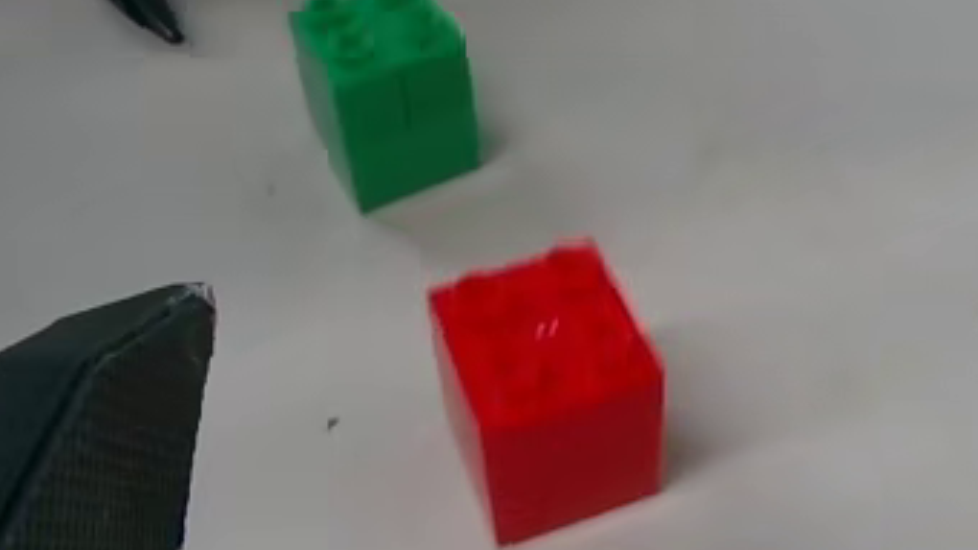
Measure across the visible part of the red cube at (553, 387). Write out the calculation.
Physical size ≈ 4.3 cm
Endpoints: (512, 269), (597, 511)
Size in the image = √((597 - 512)² + (511 - 269)²) = 256 px
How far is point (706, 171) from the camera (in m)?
0.255
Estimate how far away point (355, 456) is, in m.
0.207
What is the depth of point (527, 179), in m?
0.258
